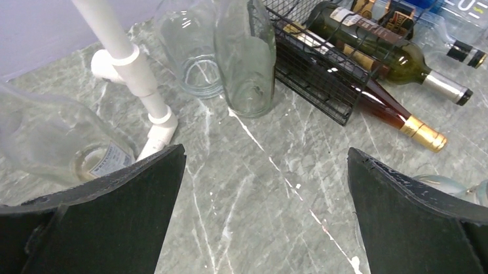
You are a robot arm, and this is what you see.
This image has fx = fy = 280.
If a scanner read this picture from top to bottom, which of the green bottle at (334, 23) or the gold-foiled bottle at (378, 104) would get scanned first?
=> The green bottle.
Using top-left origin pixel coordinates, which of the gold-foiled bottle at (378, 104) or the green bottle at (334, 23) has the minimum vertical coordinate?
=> The green bottle.
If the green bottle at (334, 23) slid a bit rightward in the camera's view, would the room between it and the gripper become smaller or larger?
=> Larger.
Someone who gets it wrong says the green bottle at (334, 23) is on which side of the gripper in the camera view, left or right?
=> Left.
